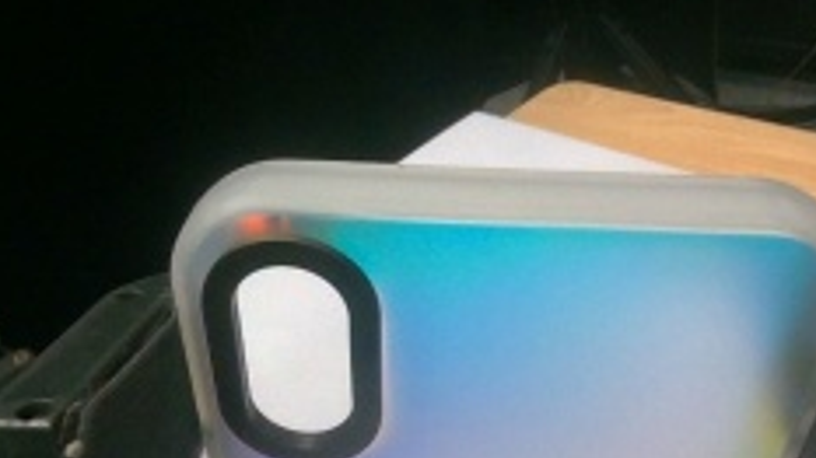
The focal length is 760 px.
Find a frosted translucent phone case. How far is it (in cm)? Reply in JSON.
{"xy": [516, 382], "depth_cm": 7.8}
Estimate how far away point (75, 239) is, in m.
0.952
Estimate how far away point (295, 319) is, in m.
0.456
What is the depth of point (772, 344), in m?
0.075
